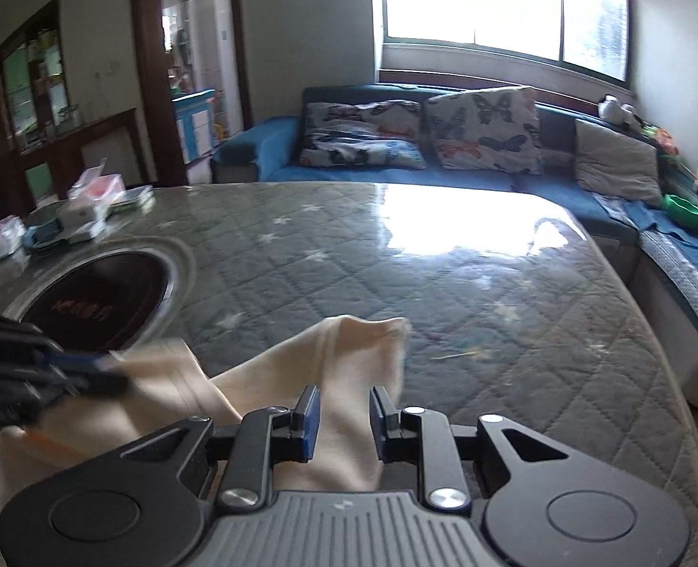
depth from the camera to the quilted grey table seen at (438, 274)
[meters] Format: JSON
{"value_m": 0.333}
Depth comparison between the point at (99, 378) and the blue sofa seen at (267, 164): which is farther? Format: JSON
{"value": "blue sofa seen at (267, 164)"}
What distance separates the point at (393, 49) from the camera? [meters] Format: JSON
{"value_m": 2.127}
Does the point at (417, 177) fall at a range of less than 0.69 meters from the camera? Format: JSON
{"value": false}
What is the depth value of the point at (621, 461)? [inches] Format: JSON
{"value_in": 6.3}
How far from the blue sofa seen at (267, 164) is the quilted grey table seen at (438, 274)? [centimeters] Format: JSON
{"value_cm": 125.5}
